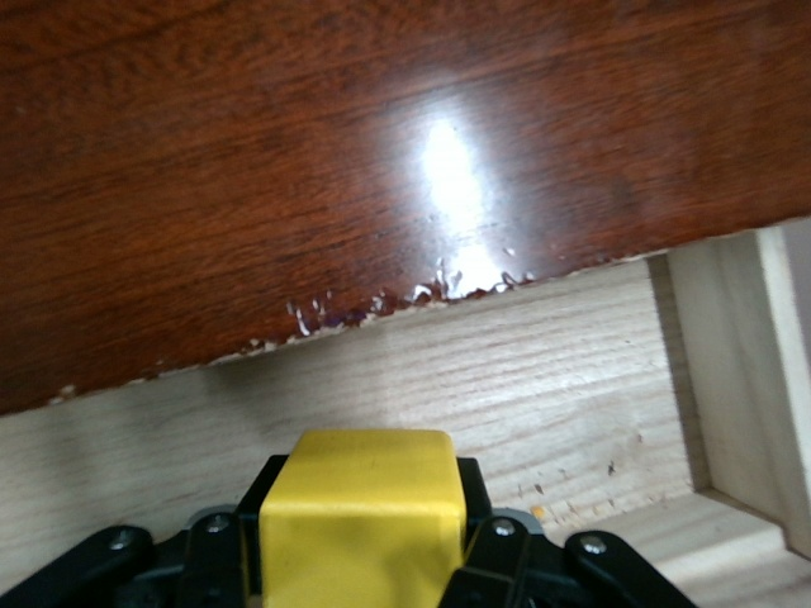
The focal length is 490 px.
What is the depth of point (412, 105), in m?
0.121
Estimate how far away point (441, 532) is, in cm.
11.7
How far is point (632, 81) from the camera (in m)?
0.127
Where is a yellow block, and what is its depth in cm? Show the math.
Pixel: (361, 516)
Opposite edges: (260, 519), (465, 519)
Apparent size = 465 - 260 = 205 px
Physical size ~ 4.9 cm
Distance = focal length * physical size / apparent size = 490 * 4.9 / 205 = 11.7 cm
